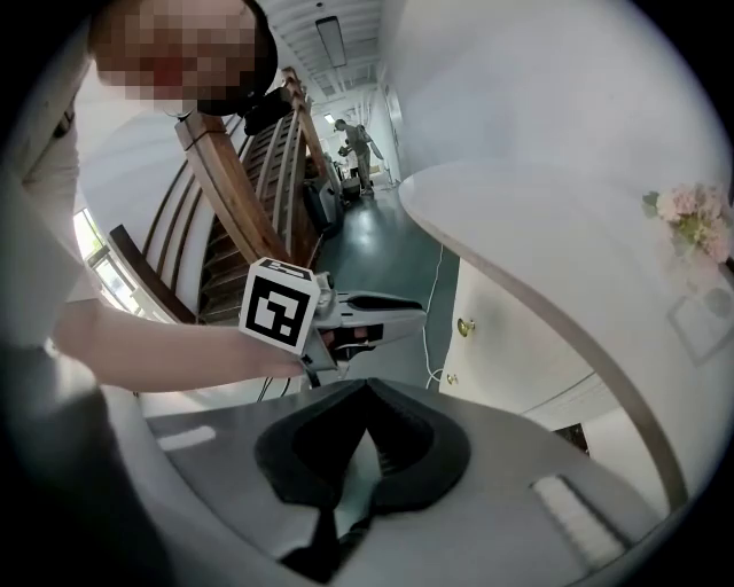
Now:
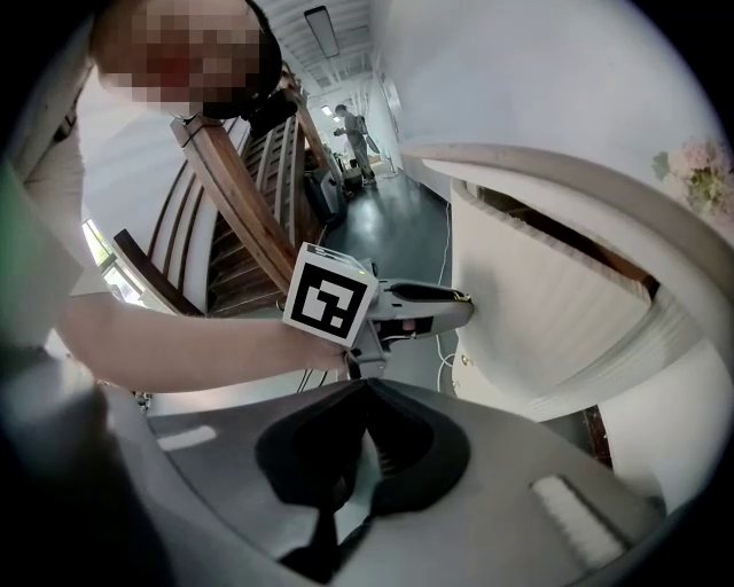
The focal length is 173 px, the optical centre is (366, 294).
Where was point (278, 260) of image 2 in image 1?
hidden
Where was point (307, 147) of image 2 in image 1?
[308, 154]
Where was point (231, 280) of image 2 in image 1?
[224, 283]
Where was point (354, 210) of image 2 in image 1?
[351, 220]
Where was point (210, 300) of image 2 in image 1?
[202, 303]
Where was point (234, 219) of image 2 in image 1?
[232, 226]
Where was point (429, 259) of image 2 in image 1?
[422, 273]
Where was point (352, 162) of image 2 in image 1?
[353, 171]
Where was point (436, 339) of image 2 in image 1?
[425, 354]
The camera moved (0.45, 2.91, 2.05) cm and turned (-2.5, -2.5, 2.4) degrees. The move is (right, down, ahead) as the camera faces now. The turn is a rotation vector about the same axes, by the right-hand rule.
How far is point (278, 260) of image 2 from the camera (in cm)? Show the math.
Match in image 1: hidden, so can't triangulate
Depth by eye ≈ 87.6 cm
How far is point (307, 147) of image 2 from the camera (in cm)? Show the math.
Match in image 1: (308, 154)
Lens distortion: too large to triangulate
Depth by eye ≈ 206.1 cm
